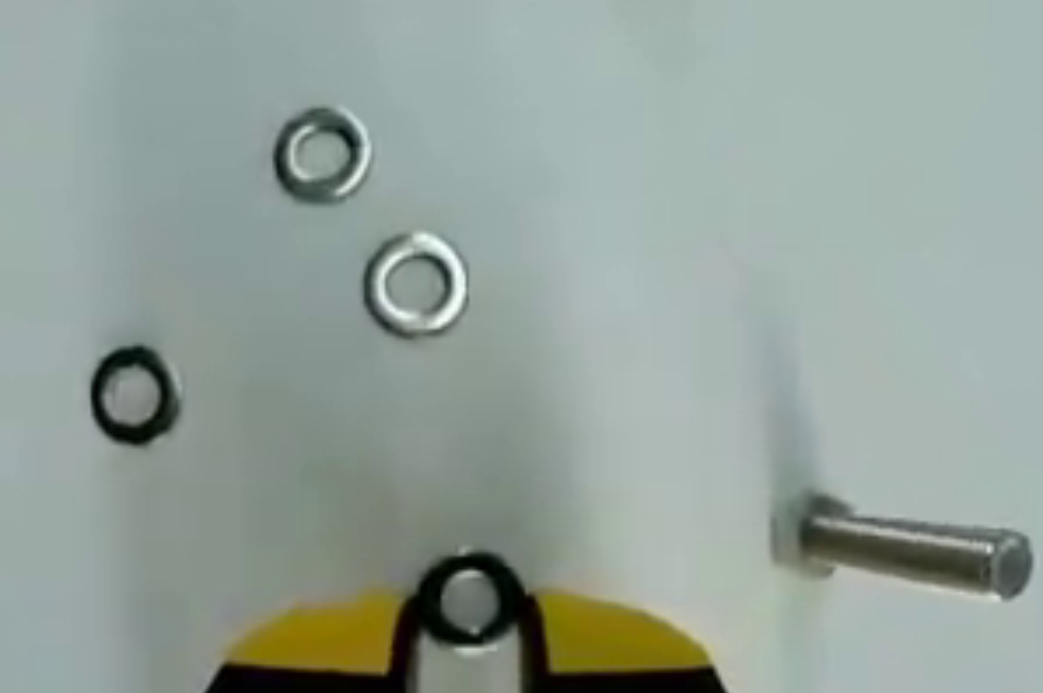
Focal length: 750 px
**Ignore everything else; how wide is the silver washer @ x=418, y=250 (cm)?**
1.8 centimetres

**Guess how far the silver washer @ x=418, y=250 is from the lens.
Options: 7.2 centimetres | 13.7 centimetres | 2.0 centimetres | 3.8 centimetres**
13.7 centimetres

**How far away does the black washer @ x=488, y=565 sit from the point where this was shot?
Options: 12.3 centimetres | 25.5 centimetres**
12.3 centimetres

